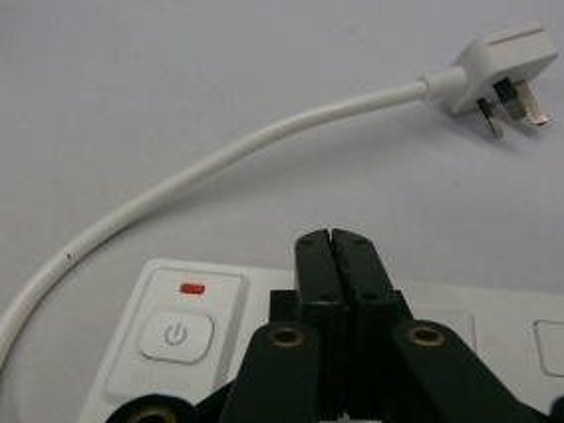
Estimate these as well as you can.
The span of the power button at (175, 340) from edge to edge is 12 millimetres.
The overall length of the power button at (175, 340) works out to 17 millimetres.
From the lens, the power strip at (561, 344) is about 100 millimetres away.
